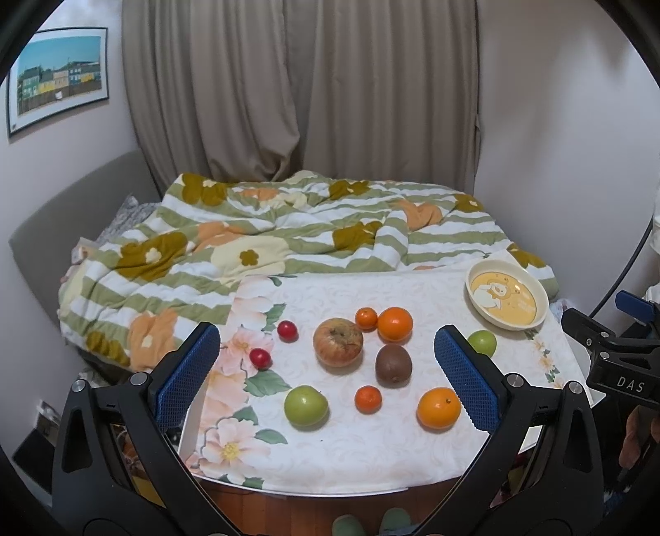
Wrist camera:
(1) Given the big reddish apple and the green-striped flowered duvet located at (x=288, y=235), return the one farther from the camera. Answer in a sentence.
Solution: Of the big reddish apple and the green-striped flowered duvet, the more distant from the viewpoint is the green-striped flowered duvet.
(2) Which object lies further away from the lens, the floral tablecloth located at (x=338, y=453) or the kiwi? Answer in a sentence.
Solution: Between the kiwi and the floral tablecloth, the one that lies farther from the camera is the kiwi.
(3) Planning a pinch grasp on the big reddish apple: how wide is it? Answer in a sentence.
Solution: Side to side, the width of the big reddish apple is about 6.8cm.
